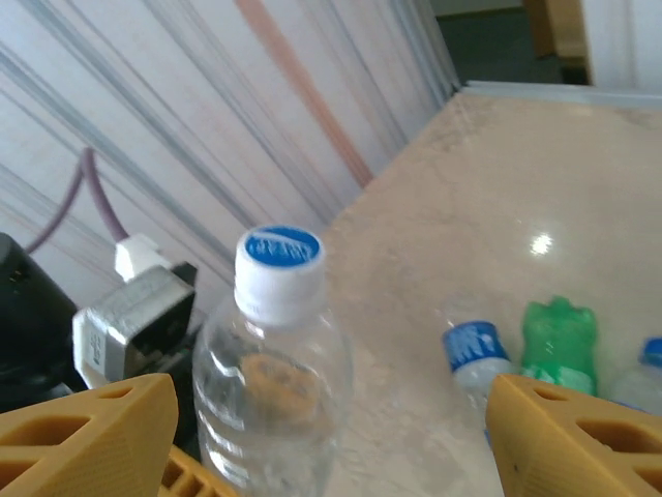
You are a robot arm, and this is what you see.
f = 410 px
The TCP must translate sideways to align with the green bottle, by 8in to the right.
The range from the camera to the blue label @ <274, 245> is 5in.
Horizontally, the blue label @ <274, 245> is offset from the gripper to the left.
Projected onto the approach axis, the distance from the fingertips to the green bottle comes to 9in.
